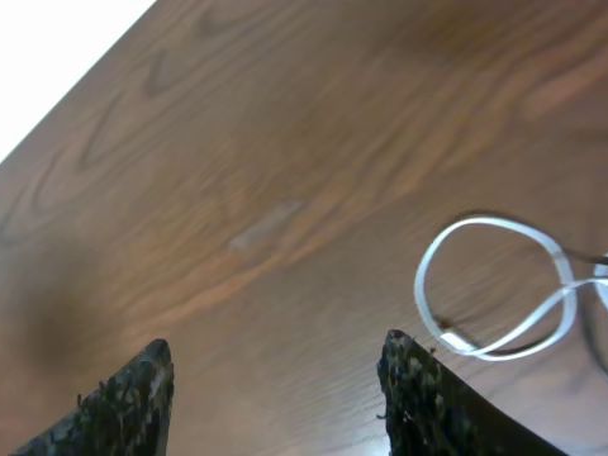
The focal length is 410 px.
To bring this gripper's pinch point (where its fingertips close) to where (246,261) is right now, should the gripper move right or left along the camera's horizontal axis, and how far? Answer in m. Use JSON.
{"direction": "left", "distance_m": 0.048}

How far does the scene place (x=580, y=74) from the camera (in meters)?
0.308

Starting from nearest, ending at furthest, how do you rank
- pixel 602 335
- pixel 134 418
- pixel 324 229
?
pixel 134 418 < pixel 602 335 < pixel 324 229

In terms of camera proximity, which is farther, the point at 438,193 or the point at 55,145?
the point at 55,145

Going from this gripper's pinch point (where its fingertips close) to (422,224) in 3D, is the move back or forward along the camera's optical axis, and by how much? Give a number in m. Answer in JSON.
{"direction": "forward", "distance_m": 0.247}

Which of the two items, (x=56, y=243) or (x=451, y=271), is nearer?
(x=451, y=271)

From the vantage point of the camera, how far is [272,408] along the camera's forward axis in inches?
15.00

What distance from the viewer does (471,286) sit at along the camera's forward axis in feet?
1.067

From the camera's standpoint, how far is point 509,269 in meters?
0.316

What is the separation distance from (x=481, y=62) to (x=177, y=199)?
12.25 inches

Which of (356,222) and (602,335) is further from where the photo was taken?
(356,222)

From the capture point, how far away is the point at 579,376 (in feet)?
0.975

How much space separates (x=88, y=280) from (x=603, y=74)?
1.754 feet

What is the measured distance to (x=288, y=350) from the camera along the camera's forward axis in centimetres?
37.8

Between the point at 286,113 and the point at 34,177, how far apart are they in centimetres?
38.4

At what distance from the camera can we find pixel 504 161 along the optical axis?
32.2cm

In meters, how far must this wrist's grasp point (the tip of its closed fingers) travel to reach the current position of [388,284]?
0.266

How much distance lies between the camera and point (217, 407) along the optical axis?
1.324 feet

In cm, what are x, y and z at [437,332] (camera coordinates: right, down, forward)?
(10.4, 8.2, 33.2)

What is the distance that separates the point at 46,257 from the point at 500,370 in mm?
530

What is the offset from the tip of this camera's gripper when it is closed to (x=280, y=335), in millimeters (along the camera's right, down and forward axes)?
(-14, 65, 288)

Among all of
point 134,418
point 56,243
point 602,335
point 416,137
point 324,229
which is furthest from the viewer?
point 56,243

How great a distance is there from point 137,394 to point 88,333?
1.568 ft

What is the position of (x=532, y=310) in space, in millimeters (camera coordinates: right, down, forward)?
(163, 60, 309)

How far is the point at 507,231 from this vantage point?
31.8cm

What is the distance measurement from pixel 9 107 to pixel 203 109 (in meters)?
0.273

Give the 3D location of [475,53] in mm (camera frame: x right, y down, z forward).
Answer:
(134, -137, 335)
